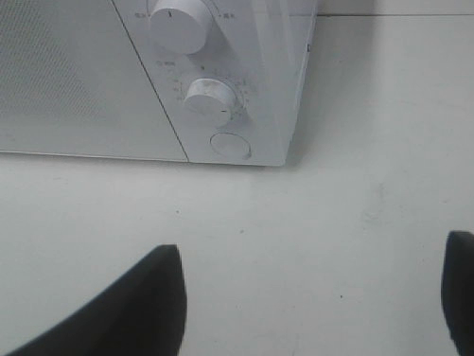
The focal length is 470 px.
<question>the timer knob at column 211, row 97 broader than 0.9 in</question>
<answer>Yes.</answer>
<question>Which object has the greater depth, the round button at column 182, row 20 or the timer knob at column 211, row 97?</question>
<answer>The timer knob.</answer>
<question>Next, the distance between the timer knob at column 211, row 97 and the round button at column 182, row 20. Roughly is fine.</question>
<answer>7 cm.</answer>
